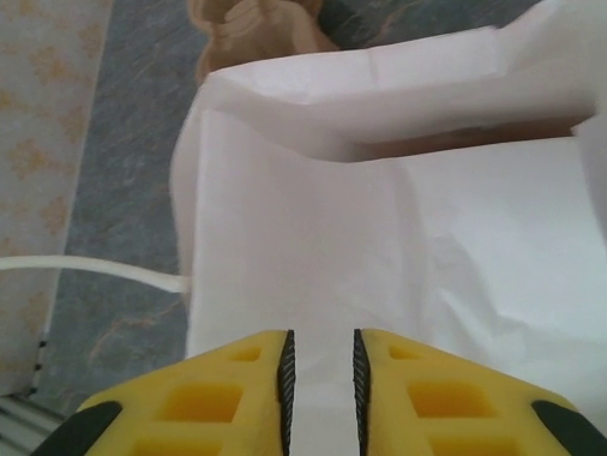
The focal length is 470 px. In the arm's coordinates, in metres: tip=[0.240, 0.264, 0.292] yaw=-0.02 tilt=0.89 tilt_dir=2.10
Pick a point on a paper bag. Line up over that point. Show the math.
Paper bag: at (503, 304)
Spot straight below the gripper: (493, 324)
Offset right in the image ≈ 0.005 m
Offset up in the image ≈ 0.008 m
Image right, in the arm's axes = (cos(yaw), sin(yaw)) = (cos(-0.02), sin(-0.02)) = (1.000, -0.020)
Image up, in the arm's axes = (-sin(yaw), cos(yaw)) = (0.020, 1.000)
Move = offset right · image right + offset up · image up = 0.005 · (1.000, -0.020) + 0.008 · (0.020, 1.000) = (0.005, 0.008) m
Goal = tip + move = (0.240, 0.264) + (0.005, 0.008) = (0.245, 0.272) m
Distance to move = √(0.005² + 0.008²) = 0.009 m
Lined up before the move (within 0.02 m)? 0.009 < 0.02, so yes
